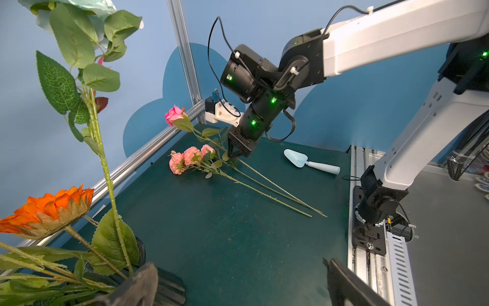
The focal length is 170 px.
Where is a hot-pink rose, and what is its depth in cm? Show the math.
Location: (174, 114)
Edges: (166, 120), (183, 108)
Size in the image = sqrt((183 - 166)^2 + (120 - 108)^2) = 21 px
Real size: about 5.1 cm
Depth = focal length * real size / size in the image = 170 * 5.1 / 21 = 41.3 cm
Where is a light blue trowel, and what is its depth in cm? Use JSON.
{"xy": [296, 157], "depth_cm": 61.8}
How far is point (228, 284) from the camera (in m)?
0.39
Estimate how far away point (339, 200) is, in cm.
51.9
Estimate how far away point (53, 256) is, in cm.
20.0
